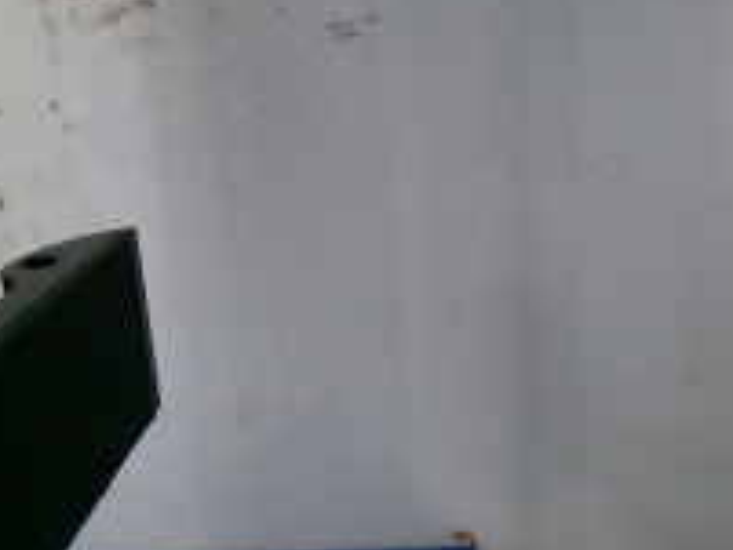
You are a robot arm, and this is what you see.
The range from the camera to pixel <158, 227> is 28.5 cm.
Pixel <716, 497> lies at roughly 27.8 cm from the camera.
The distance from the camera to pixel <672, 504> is 28.2 cm.
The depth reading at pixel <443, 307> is 27.5 cm.
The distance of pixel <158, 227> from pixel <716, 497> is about 22.2 cm.
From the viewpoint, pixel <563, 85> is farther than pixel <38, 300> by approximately 16.5 cm.
